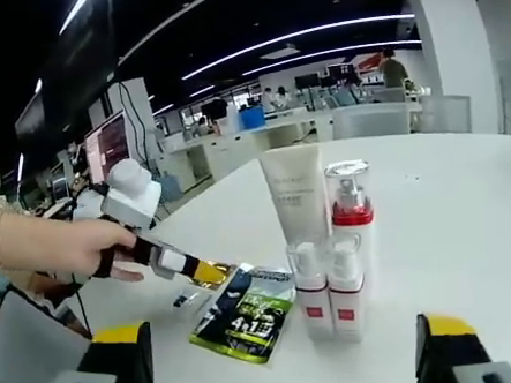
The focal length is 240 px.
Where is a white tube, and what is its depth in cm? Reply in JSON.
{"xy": [291, 169], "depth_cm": 21.2}
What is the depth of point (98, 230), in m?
0.21
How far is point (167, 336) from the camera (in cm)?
27.3
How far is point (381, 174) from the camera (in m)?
0.60
